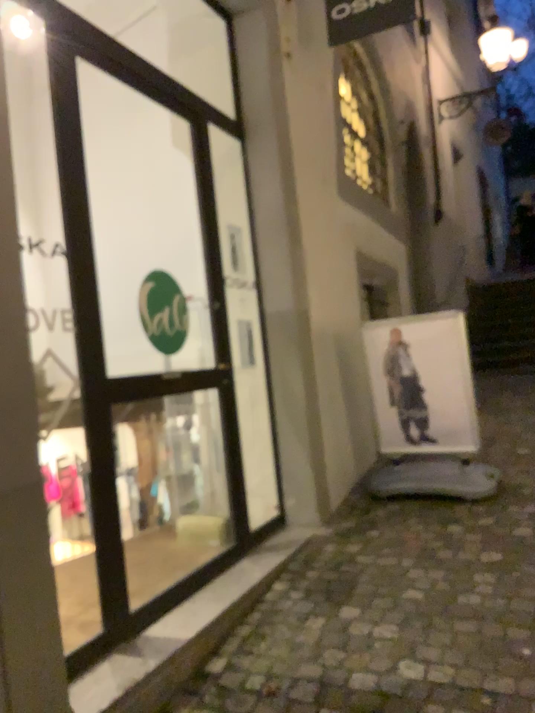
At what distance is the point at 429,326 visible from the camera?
12.3 feet

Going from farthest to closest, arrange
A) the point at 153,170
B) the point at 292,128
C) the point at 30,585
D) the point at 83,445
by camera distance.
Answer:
the point at 153,170 > the point at 292,128 > the point at 83,445 > the point at 30,585

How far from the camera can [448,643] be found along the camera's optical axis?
86.4 inches

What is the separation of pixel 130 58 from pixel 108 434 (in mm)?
1701

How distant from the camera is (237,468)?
10.6ft

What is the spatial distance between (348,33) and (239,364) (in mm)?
2264

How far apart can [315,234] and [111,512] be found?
244 cm

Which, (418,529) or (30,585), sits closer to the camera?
(30,585)

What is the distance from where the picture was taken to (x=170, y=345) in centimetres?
272

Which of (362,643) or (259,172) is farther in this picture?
(259,172)

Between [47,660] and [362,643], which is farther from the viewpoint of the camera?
[362,643]

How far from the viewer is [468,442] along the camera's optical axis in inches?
150

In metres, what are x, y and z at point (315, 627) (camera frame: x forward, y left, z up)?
(2.42, -0.20, -1.12)

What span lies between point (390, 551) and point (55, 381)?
1.89 meters

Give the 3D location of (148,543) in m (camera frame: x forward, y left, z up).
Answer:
(3.49, 0.69, -1.13)

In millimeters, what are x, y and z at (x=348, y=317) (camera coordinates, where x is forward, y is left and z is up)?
(4660, -638, 243)

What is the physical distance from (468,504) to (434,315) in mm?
1165

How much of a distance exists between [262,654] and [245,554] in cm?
83

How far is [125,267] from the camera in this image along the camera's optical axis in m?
4.73

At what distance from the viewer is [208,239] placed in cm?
323

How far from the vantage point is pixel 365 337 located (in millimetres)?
4020

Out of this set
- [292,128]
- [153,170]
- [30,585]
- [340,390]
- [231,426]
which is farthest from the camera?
[153,170]

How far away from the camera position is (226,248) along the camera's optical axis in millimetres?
3750
